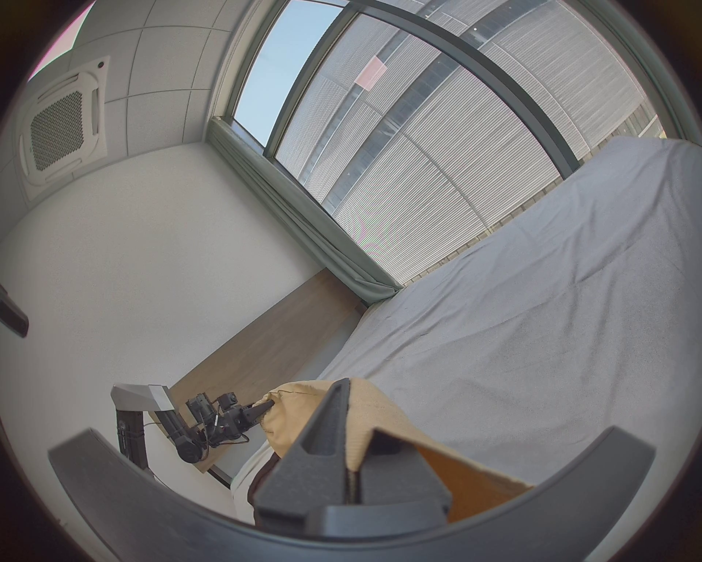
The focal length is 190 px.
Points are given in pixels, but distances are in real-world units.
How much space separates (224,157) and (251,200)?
0.632 m

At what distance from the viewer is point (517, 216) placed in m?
0.740

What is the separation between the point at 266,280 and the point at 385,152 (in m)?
1.125

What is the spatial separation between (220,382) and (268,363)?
0.275m

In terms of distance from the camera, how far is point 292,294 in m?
1.242

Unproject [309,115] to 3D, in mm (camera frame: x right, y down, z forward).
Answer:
(-305, -1239, 1110)

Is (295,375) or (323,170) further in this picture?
(323,170)

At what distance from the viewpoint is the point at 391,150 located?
3.273ft

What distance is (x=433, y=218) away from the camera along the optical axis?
106.3 cm

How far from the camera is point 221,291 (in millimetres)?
1012

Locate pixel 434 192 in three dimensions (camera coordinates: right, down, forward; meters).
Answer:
(0.490, -0.520, 0.983)

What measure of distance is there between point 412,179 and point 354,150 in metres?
0.443

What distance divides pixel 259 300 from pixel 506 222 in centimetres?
153.4

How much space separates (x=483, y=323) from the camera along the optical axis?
44.2cm

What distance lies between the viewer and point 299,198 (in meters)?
1.290

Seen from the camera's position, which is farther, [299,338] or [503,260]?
[299,338]

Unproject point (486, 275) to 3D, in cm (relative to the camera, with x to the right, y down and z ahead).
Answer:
(50.1, -2.4, 60.9)

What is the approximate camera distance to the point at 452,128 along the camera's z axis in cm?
76.1

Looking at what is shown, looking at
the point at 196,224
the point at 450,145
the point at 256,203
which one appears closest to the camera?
the point at 450,145

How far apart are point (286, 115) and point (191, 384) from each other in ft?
6.143

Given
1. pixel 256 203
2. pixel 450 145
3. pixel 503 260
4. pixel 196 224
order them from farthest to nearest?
pixel 256 203 > pixel 196 224 > pixel 450 145 > pixel 503 260

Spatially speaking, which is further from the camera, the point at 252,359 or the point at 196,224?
the point at 196,224

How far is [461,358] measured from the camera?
1.347ft
